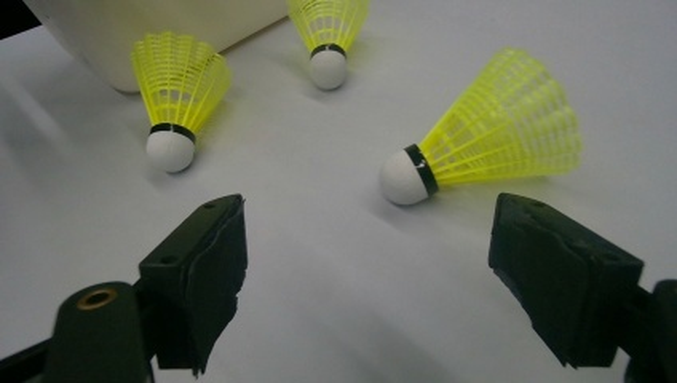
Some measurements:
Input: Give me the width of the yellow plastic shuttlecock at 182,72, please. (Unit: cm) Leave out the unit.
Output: 5.2
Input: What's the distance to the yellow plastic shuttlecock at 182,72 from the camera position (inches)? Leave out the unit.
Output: 8.4
